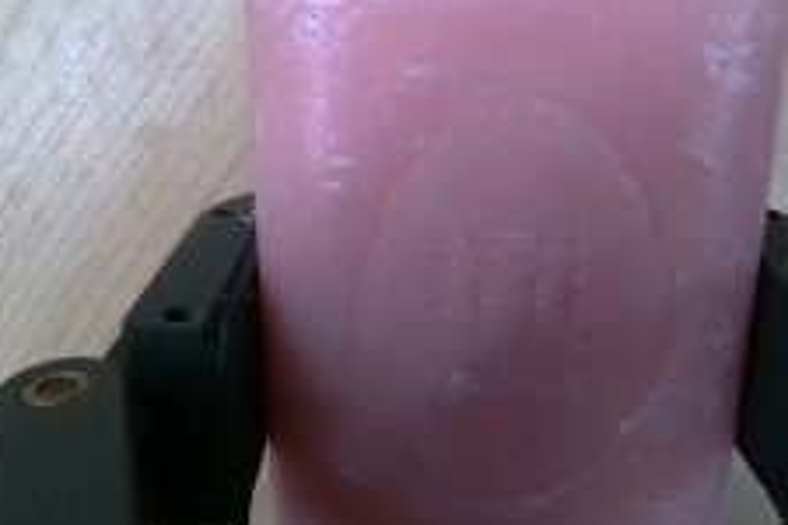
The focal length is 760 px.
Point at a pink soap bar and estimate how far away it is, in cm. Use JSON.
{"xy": [520, 50], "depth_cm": 6.4}
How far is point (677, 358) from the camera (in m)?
0.072
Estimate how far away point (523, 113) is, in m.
0.065
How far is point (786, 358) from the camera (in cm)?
7.1
